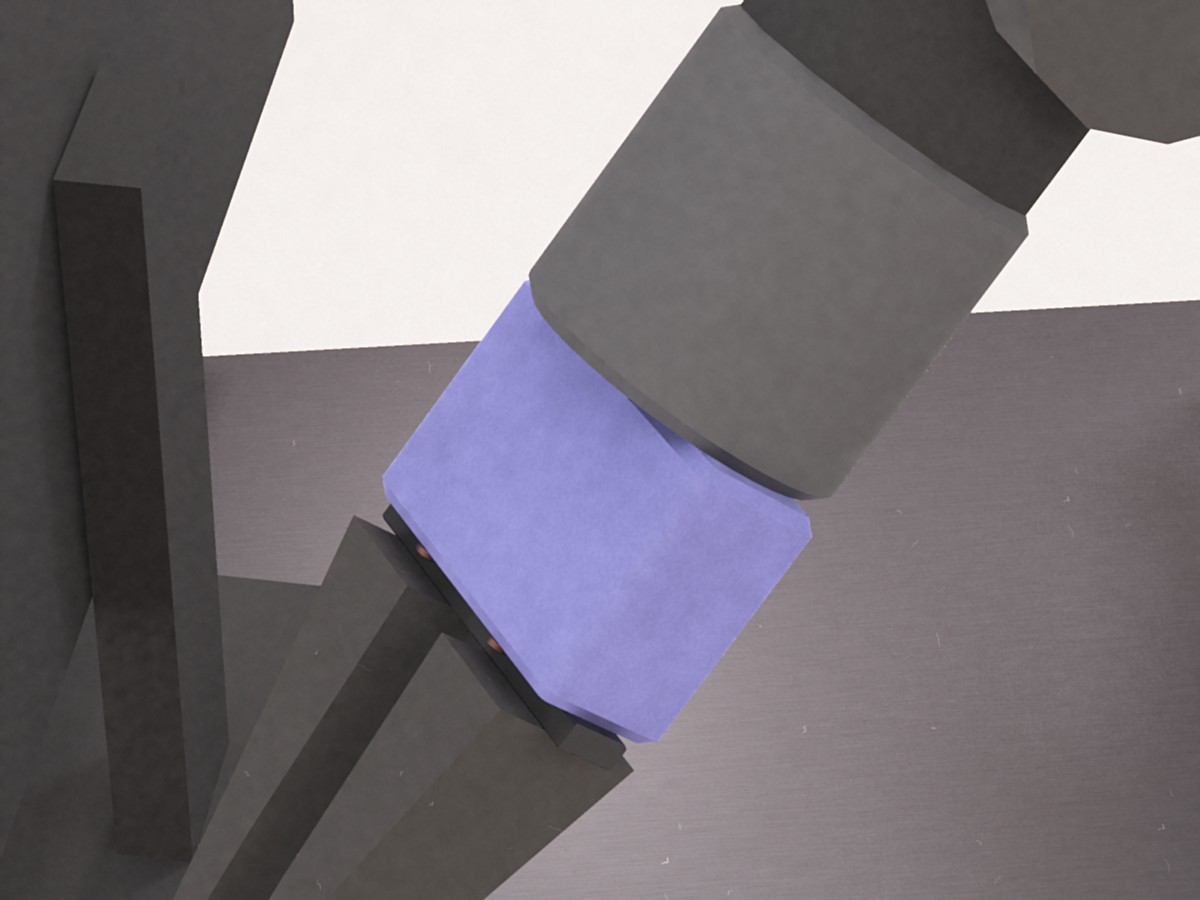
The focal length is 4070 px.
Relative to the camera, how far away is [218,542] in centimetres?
144.0

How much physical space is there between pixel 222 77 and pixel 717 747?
27.9cm

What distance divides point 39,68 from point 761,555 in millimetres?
419

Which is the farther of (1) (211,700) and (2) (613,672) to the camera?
(1) (211,700)

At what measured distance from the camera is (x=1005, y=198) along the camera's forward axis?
751 millimetres

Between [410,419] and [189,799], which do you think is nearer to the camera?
[189,799]

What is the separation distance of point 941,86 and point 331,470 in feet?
2.477

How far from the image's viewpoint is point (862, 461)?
4.847 feet

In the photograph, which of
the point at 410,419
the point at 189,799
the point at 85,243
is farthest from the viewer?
the point at 410,419

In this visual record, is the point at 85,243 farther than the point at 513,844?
Yes

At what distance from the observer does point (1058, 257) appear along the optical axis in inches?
101.41

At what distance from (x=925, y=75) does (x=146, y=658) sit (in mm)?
569

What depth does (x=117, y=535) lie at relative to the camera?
4.001 feet

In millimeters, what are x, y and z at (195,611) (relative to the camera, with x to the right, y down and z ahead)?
(-126, 50, 1270)

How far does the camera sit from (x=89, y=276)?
1156mm

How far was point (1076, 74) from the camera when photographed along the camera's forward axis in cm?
72.8

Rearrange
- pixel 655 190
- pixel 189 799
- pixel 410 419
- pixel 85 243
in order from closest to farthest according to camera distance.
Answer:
pixel 655 190 < pixel 85 243 < pixel 189 799 < pixel 410 419

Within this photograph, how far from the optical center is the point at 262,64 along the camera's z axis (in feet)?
4.684

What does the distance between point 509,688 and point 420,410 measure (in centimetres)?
72.8

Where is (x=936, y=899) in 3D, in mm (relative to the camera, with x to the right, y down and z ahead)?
(108, 145, 1313)

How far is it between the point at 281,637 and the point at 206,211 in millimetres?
149

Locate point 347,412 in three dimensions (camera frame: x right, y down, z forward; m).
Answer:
(-0.093, -0.014, 1.495)

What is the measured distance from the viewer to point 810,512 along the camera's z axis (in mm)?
1456
